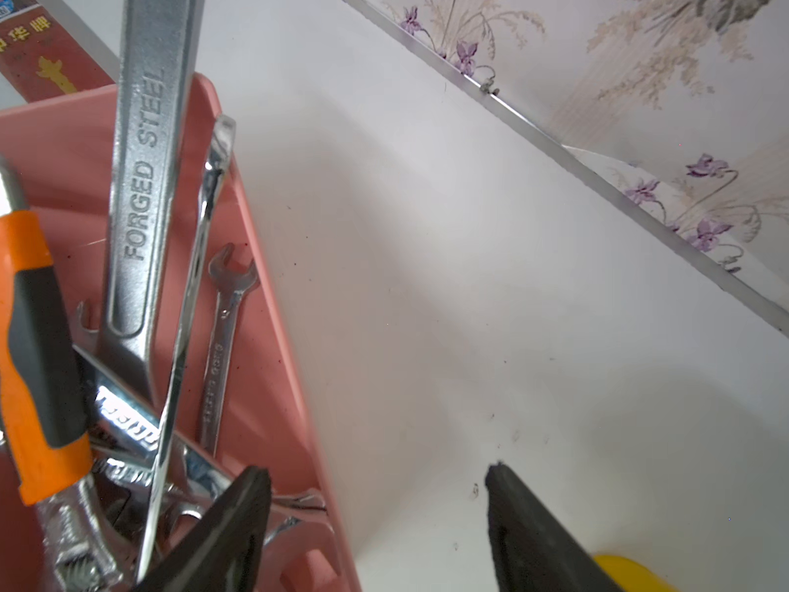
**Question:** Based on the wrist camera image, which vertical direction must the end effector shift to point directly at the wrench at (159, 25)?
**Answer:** Up.

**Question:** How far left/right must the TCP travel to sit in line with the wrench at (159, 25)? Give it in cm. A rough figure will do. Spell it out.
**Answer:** Eight centimetres left.

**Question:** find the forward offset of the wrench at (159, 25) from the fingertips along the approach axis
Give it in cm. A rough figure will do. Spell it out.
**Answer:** Eight centimetres.

